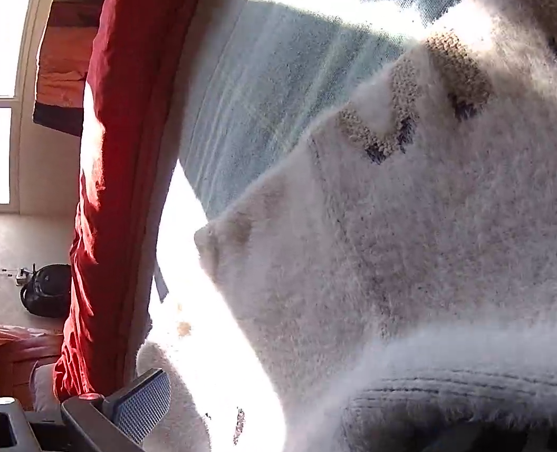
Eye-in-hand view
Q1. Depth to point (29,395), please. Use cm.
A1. 131.2 centimetres

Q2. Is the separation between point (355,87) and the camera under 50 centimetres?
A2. yep

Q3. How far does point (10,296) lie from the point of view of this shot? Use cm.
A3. 179.4 centimetres

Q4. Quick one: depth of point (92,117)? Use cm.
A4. 65.2 centimetres

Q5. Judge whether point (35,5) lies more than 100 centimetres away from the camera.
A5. yep

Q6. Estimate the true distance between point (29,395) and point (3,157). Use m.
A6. 1.565 metres

